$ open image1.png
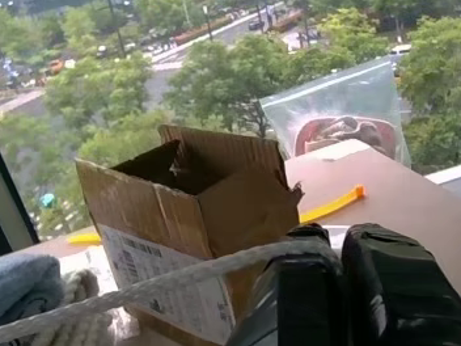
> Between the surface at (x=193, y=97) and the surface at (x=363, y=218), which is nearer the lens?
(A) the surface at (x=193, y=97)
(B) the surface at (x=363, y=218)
B
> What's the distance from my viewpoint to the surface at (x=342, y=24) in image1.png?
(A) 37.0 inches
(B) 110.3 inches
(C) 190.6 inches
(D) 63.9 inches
A
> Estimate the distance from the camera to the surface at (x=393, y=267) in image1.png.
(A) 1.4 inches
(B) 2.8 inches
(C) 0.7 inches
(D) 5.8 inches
B
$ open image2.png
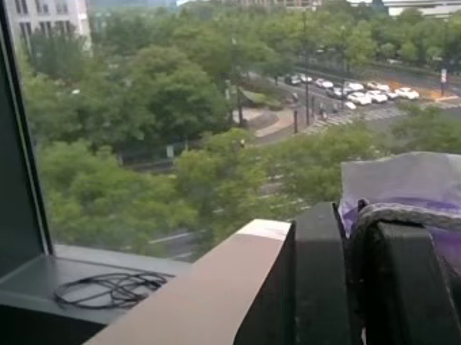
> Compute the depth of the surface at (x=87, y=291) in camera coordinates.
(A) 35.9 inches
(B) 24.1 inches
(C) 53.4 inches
A
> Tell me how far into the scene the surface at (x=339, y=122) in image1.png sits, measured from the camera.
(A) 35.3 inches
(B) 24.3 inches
A
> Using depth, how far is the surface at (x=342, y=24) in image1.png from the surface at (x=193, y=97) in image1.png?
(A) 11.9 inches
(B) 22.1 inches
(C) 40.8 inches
A
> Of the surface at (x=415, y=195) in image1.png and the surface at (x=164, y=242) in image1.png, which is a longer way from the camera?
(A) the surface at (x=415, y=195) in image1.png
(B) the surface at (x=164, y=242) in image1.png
A
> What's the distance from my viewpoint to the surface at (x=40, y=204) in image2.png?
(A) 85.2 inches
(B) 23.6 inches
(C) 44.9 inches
C
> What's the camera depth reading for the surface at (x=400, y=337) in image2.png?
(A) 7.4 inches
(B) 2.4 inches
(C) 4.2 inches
B
